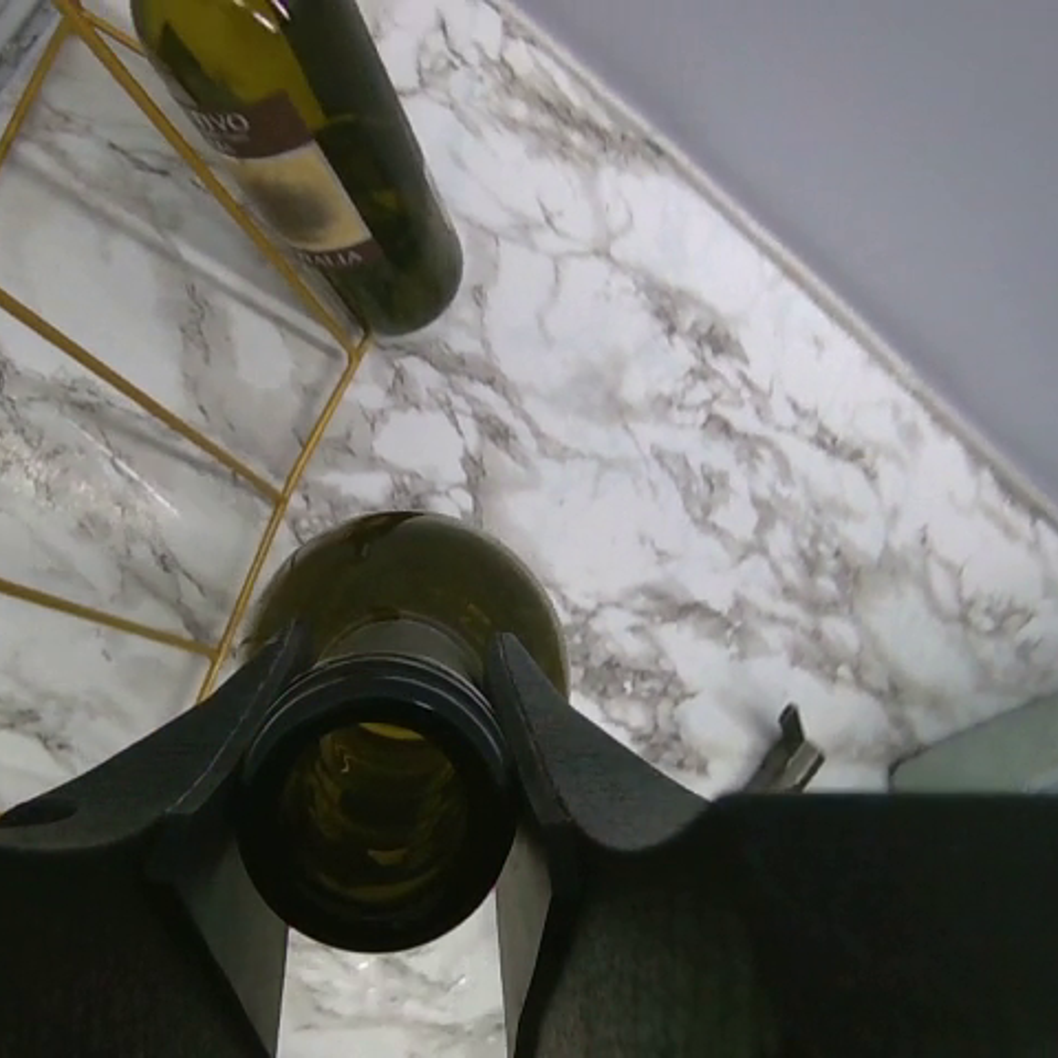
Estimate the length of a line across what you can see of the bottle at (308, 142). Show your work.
Real size: about 7.1 cm
Edges: (243, 187), (393, 86)
Size in the image = sqrt((393 - 243)^2 + (187 - 86)^2) = 181 px
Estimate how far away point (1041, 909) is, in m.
0.034
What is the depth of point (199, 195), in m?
0.441
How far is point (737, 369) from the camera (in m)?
0.580
